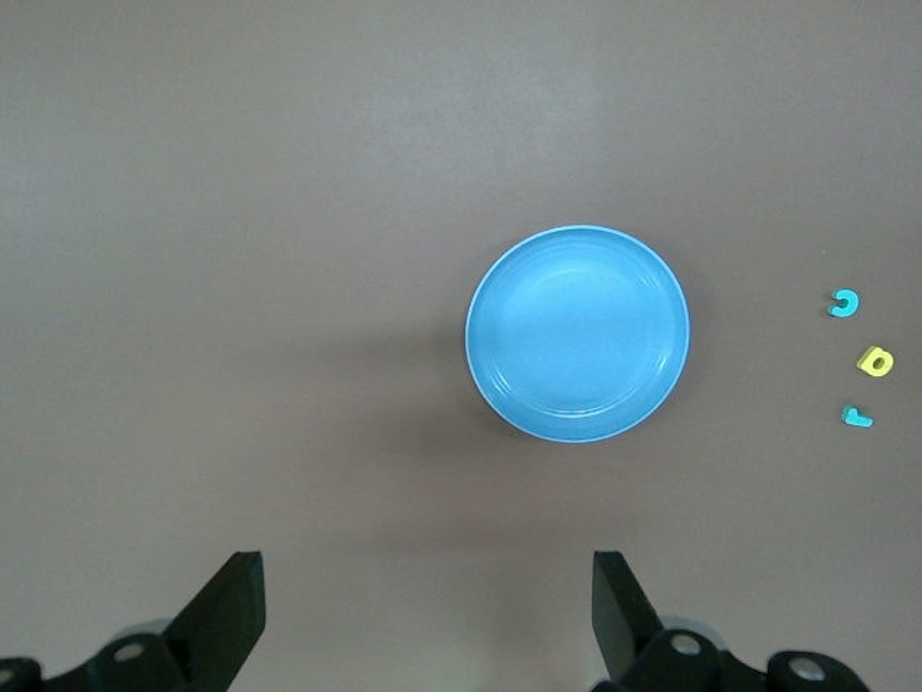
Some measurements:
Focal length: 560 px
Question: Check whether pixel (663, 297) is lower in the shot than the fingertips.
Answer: no

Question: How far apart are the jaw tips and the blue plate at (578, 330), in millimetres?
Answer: 376 mm

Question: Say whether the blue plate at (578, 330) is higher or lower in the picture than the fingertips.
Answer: higher

